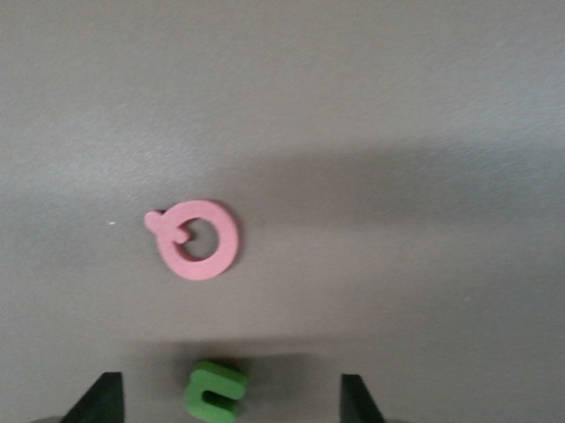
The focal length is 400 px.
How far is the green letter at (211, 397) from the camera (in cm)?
17.6
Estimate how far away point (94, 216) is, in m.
0.168
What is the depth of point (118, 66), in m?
0.156
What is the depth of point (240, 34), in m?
0.150
